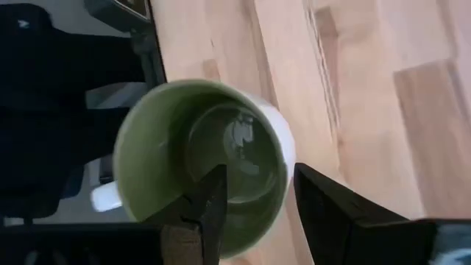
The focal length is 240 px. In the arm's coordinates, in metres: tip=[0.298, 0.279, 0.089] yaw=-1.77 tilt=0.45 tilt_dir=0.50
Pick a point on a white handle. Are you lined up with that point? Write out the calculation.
White handle: at (107, 196)
Where the gripper would land: (286, 153)
Gap right in the image: about -0.100 m
Gap up in the image: about -0.022 m
Image right, in the arm's axes = (cos(yaw), sin(yaw)) = (cos(-1.77), sin(-1.77)) = (-0.198, -0.980)
Image up, in the arm's axes = (-sin(yaw), cos(yaw)) = (0.980, -0.198)
Move = gap right * image right + gap up * image up = -0.100 * (-0.198, -0.980) + (-0.022) * (0.980, -0.198) = (-0.002, 0.102) m
Target = tip + move = (0.298, 0.279) + (-0.002, 0.102) = (0.296, 0.381) m
Distance to move = sqrt((-0.002)^2 + 0.102^2) = 0.102 m
Lined up (within 0.02 m)? 0.102 >= 0.02, so no
